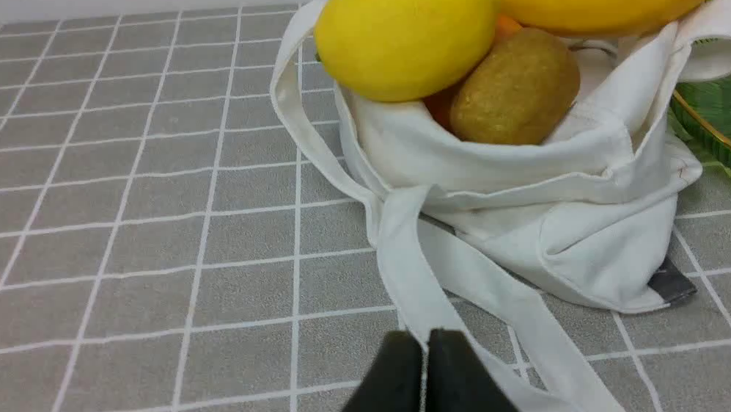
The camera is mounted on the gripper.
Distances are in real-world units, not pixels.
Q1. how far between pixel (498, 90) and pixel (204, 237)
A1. 165 millimeters.

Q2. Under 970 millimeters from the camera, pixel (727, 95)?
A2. Yes.

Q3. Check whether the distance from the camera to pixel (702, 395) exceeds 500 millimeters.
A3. No.

